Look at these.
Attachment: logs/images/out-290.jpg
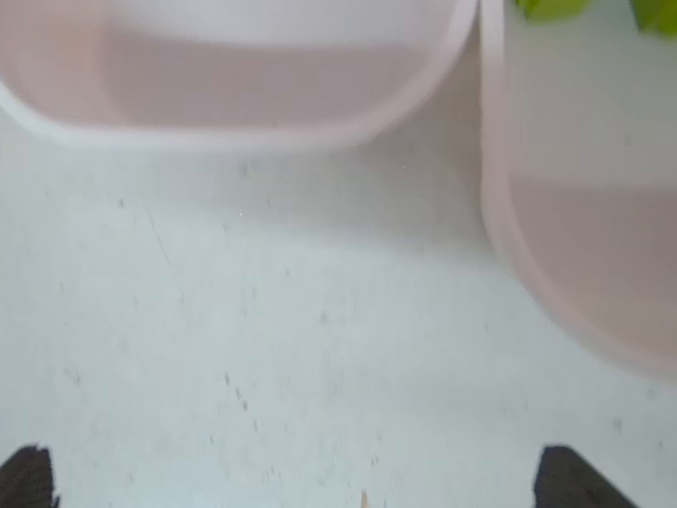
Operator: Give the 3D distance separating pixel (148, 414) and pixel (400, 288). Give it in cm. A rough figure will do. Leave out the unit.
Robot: 11
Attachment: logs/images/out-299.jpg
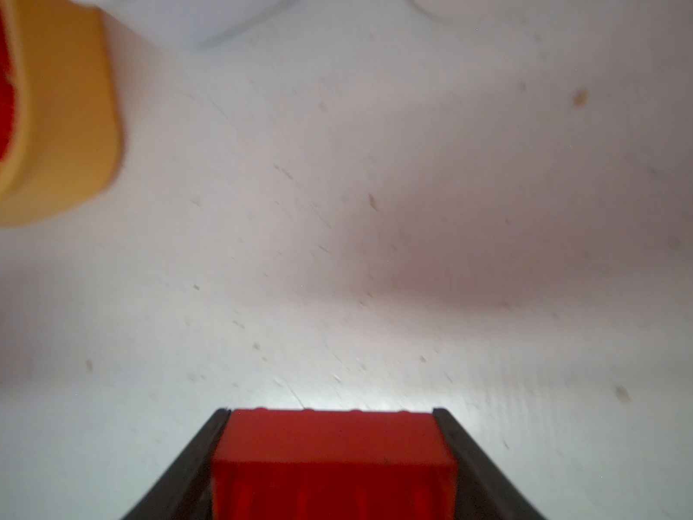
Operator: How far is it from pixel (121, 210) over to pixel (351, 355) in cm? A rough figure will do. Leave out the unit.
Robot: 19
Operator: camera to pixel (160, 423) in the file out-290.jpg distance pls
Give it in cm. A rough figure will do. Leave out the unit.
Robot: 22
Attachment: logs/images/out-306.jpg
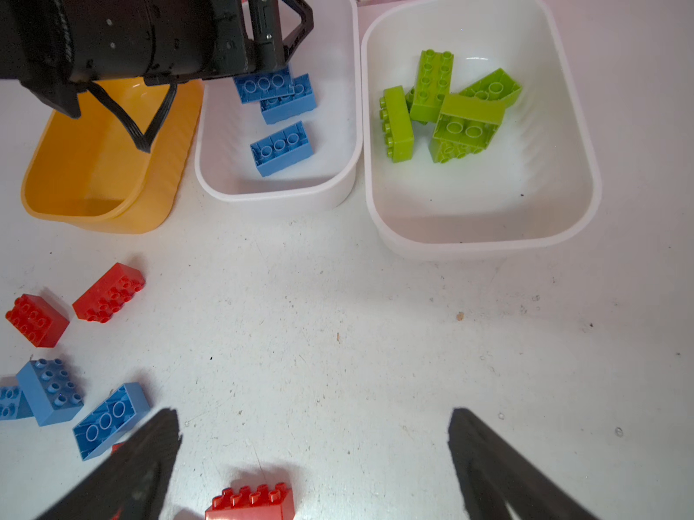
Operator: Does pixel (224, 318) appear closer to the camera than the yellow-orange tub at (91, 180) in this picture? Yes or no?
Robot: Yes
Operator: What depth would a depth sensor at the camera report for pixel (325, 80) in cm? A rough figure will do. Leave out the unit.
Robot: 36
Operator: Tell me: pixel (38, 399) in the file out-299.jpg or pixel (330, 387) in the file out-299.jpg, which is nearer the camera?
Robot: pixel (330, 387) in the file out-299.jpg
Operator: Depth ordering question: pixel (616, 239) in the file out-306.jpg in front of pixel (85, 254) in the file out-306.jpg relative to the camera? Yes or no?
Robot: Yes
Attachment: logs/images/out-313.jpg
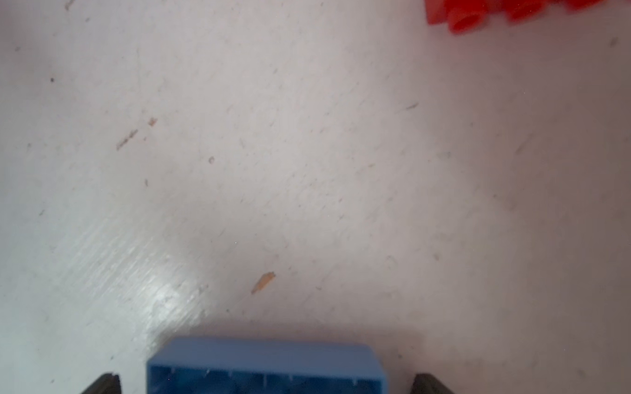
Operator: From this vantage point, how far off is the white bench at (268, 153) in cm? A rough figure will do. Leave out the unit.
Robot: 11
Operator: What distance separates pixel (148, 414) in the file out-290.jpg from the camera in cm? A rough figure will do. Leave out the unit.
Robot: 22
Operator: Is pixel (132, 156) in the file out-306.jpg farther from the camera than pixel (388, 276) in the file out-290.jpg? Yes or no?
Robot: Yes
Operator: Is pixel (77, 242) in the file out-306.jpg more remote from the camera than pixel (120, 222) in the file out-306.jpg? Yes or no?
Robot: Yes
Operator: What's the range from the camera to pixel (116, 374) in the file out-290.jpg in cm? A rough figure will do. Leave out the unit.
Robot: 22
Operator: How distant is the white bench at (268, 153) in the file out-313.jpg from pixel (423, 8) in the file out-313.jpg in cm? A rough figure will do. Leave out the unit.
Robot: 7
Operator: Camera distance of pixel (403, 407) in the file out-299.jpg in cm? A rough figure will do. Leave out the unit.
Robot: 17
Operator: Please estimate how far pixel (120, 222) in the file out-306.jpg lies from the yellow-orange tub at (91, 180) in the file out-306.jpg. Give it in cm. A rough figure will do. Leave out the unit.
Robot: 14
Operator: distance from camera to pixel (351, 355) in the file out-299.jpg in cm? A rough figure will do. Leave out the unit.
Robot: 18
